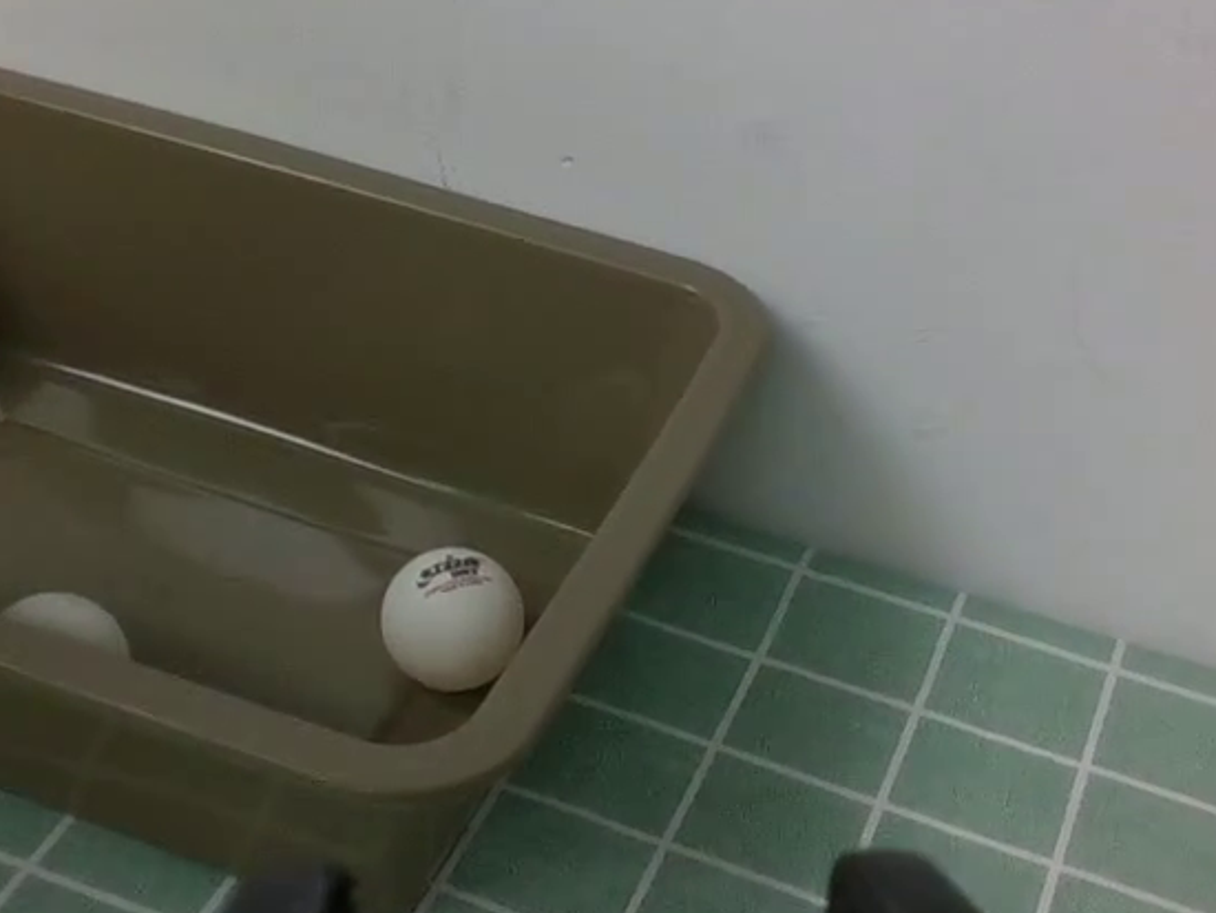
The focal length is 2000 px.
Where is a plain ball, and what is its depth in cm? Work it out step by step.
Position in the image: (454, 613)
Edge pixels: (402, 669), (504, 568)
Size in the image = √((504 − 402)² + (669 − 568)²) = 144 px
Real size ≈ 4.0 cm
Depth = focal length × real size / size in the image = 2000 × 4.0 / 144 = 55.6 cm
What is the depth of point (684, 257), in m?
0.590
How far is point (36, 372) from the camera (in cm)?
67.3
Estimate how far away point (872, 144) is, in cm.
54.6
